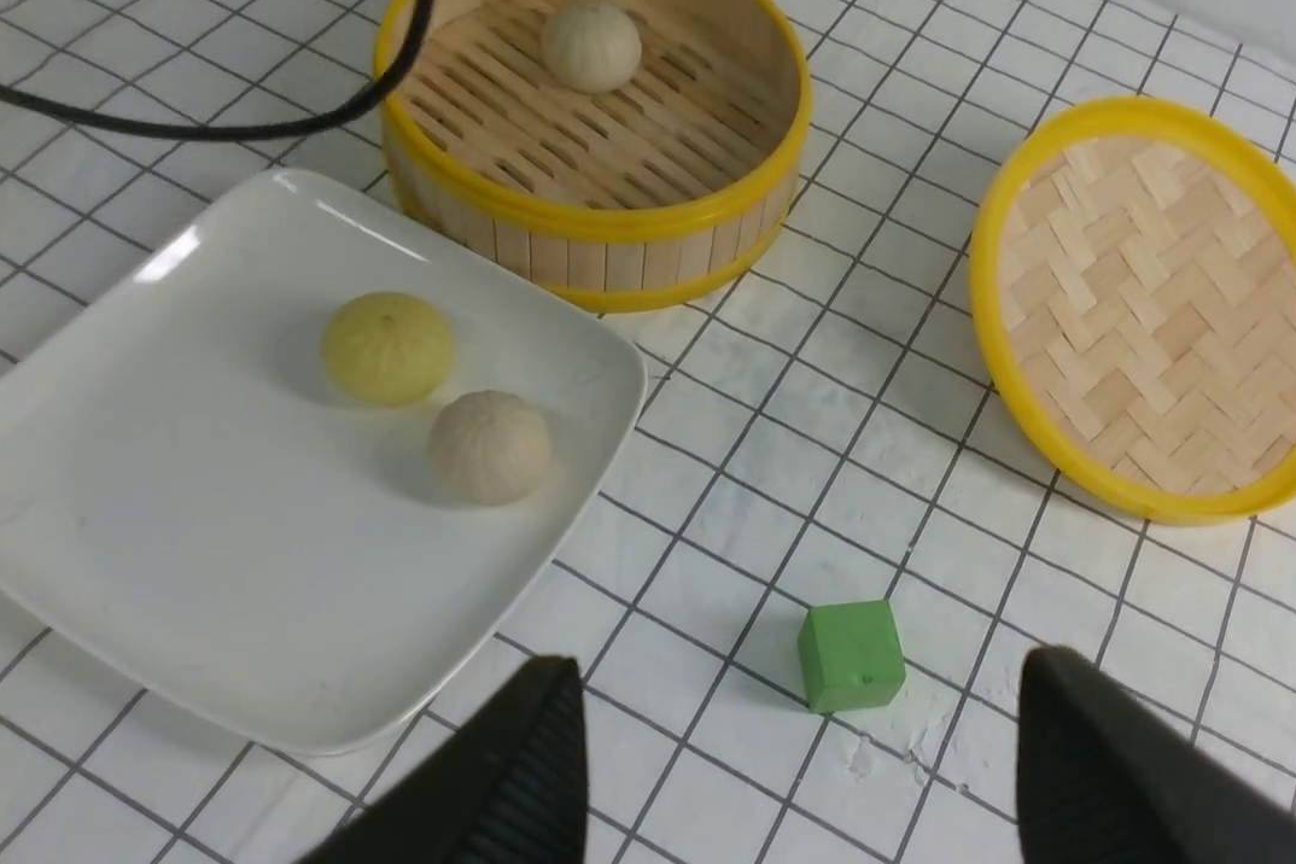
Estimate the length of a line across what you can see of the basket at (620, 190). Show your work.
Real size ≈ 20.5 cm
Opposite edges: (385, 153), (799, 153)
Size in pixels = 799 − 385 = 414 px
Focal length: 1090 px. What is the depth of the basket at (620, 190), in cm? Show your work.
Distance from the camera = focal length × real size ÷ size in pixels = 1090 × 20.5 ÷ 414 = 54.0 cm
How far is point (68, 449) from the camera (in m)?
0.47
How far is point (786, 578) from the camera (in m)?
0.50
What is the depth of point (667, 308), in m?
0.57
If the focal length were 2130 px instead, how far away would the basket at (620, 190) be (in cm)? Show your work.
Distance from the camera = focal length × real size ÷ size in pixels = 2130 × 20.5 ÷ 414 = 105.5 cm
